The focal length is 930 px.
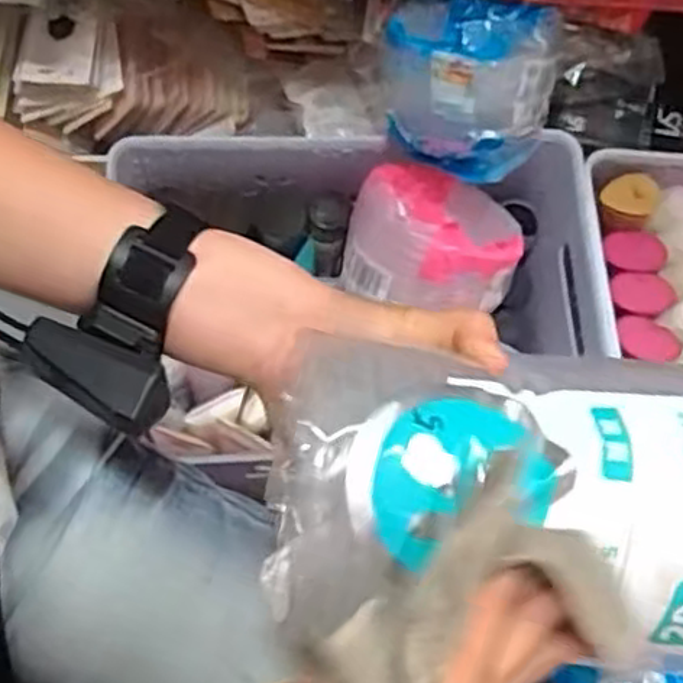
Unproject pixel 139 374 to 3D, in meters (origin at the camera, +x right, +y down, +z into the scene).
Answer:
(-0.091, 0.015, 0.414)

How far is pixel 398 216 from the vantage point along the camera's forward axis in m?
0.739

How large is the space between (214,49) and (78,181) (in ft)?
1.396

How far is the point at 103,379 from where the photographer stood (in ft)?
1.369

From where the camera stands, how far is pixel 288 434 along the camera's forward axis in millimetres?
422

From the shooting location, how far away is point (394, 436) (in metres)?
0.331

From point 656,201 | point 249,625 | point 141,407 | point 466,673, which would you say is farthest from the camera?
point 656,201

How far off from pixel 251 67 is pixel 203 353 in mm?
481

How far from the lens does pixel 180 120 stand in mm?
855

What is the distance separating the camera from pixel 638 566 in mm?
338

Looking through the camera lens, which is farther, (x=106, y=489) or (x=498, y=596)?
(x=106, y=489)

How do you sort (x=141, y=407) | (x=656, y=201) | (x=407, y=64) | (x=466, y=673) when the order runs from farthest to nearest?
(x=656, y=201) > (x=407, y=64) > (x=141, y=407) > (x=466, y=673)

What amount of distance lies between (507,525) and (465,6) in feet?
1.885

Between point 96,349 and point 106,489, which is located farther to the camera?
point 106,489

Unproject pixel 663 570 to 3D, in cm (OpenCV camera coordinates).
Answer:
(11.6, 8.3, 33.9)

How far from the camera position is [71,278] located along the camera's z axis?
1.375ft

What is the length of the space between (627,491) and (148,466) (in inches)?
11.51

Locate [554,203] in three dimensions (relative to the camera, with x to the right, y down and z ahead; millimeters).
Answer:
(188, -122, 836)

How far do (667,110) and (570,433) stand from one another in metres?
0.598

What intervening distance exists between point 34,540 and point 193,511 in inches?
3.43

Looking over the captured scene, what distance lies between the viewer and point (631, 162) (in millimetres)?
824

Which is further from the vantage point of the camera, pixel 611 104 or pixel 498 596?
pixel 611 104

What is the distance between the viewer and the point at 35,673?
0.490 metres
